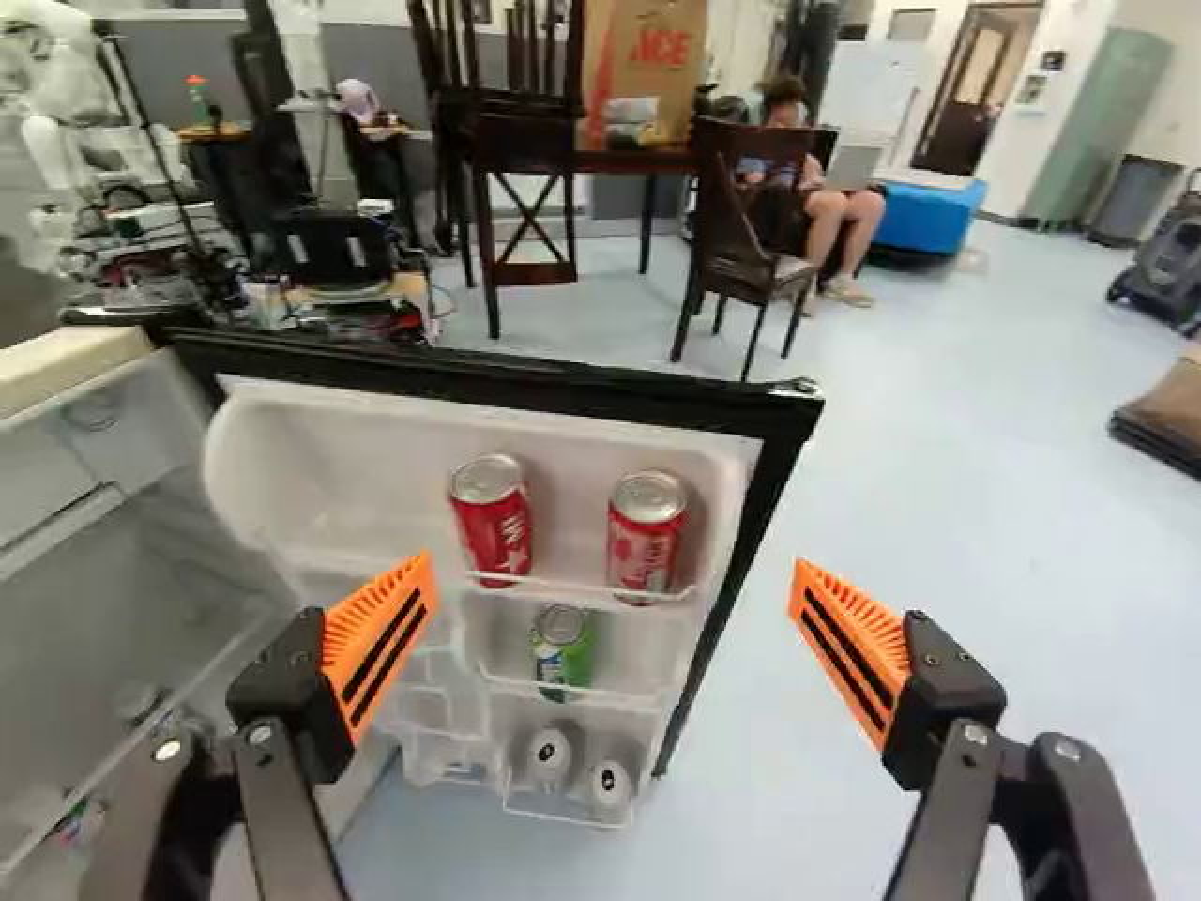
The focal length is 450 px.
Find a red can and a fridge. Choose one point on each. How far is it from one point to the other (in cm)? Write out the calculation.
Red can: pixel (490, 498), depth ≈ 30.9 cm
Fridge: pixel (310, 451), depth ≈ 36.6 cm
Difference across the image ≈ 16.9 cm
Depth difference = 36.6 − 30.9 = 5.7 cm
Straight-line distance = √(difference across the image² + depth difference²) = √(16.9² + 5.7²) = 17.8 cm
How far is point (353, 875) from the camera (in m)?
0.673
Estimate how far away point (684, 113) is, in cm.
208.0
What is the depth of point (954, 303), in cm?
294.8
